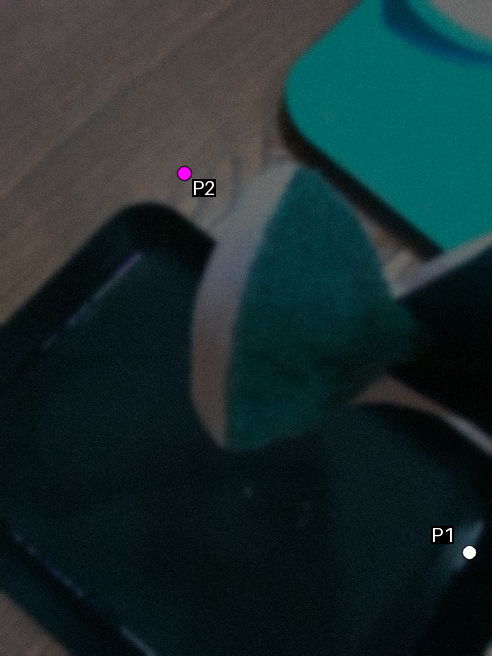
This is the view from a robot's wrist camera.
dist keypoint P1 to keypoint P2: 28.4 centimeters
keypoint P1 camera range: 24.9 centimeters
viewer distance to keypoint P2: 30.7 centimeters
